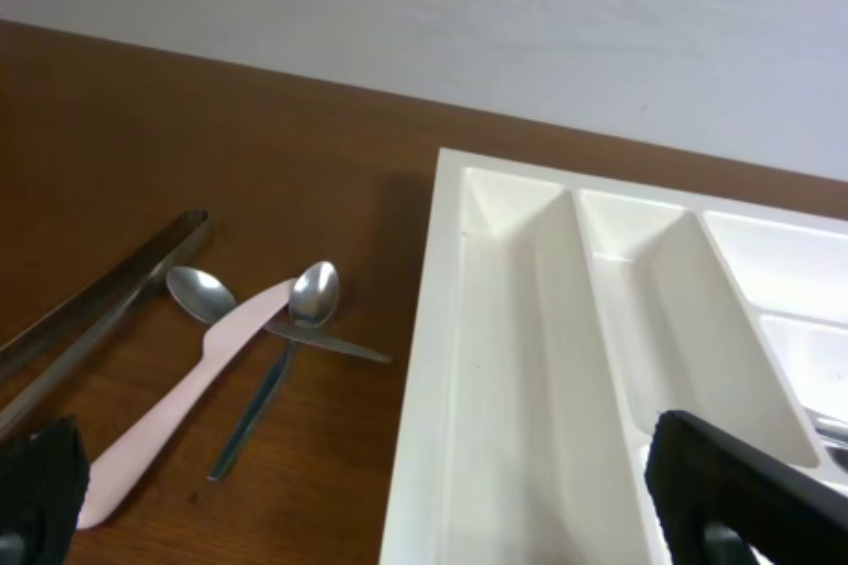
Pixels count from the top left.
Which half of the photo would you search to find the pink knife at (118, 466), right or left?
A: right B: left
B

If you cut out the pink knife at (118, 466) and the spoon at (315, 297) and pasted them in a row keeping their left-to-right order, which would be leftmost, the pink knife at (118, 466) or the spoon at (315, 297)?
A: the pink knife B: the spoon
A

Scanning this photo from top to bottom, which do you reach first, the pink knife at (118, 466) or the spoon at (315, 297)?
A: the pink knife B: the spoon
B

